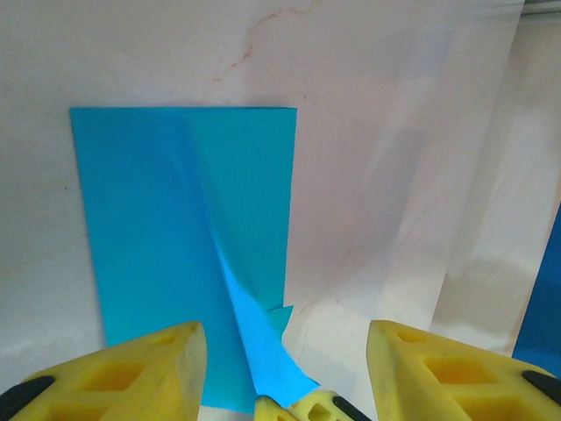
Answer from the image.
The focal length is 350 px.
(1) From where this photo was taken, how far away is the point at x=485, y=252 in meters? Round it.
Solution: 0.62 m
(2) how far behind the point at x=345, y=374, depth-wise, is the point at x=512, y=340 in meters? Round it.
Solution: 0.27 m
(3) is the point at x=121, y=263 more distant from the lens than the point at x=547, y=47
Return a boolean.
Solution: False
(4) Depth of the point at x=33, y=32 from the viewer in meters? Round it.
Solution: 0.08 m
